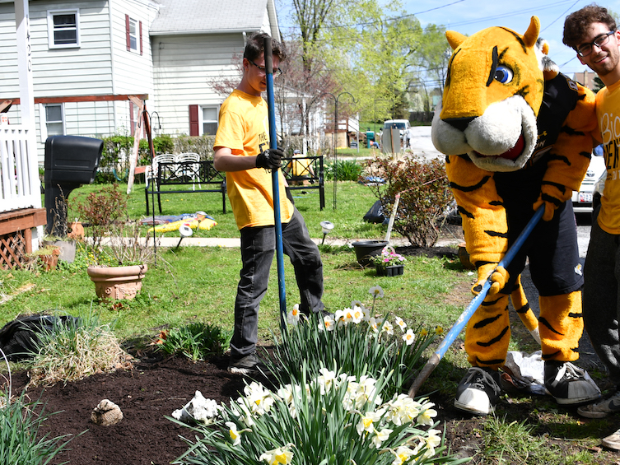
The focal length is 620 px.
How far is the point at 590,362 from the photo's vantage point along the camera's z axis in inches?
166

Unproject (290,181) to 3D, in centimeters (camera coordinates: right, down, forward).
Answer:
(-54, -139, 1684)

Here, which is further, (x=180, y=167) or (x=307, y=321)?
(x=180, y=167)

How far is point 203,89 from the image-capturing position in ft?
71.2

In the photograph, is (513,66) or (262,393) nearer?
(262,393)

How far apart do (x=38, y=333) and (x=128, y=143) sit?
1619cm

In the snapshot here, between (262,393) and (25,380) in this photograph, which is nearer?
(262,393)

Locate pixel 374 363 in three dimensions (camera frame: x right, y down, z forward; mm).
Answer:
(321, 656, 3143)

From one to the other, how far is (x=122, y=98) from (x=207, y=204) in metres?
3.47

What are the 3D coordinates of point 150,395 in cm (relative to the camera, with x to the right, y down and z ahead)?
(-92, 94, 357)

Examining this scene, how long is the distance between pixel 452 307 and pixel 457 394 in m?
2.29

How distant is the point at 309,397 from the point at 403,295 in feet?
12.9

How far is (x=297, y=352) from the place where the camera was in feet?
10.6

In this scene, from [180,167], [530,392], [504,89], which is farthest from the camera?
[180,167]

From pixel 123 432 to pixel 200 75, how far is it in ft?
65.3

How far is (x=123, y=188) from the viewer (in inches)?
685

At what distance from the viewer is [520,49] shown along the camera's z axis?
3.06 meters

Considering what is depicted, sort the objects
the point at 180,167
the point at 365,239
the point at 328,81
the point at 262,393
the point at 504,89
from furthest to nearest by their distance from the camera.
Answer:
the point at 328,81 → the point at 180,167 → the point at 365,239 → the point at 504,89 → the point at 262,393

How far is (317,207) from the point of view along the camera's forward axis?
12.8 meters

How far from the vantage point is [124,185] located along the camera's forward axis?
18361mm

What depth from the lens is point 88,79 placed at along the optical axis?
64.2 ft

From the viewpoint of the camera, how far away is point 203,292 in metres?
6.35

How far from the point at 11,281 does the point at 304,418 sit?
17.2 ft
